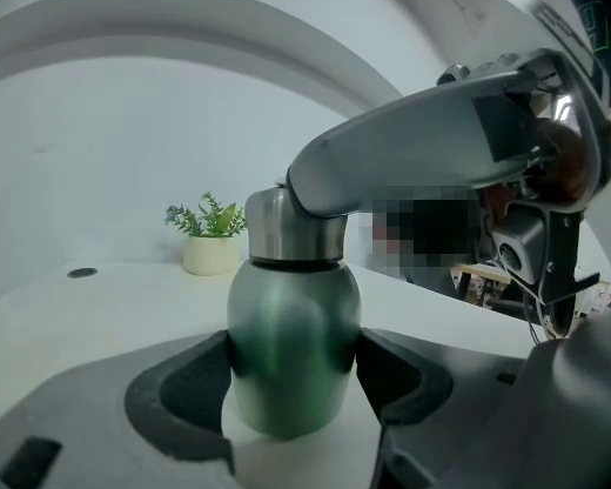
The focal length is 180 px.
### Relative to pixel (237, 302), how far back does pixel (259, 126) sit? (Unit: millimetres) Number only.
382

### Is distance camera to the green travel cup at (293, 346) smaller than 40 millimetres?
No.

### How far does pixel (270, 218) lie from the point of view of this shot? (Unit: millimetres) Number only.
67

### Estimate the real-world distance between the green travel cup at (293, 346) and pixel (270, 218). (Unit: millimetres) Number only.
49

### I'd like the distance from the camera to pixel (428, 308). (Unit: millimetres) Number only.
282

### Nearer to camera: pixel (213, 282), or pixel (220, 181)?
pixel (213, 282)

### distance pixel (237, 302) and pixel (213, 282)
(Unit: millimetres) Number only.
274

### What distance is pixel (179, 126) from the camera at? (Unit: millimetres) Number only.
339

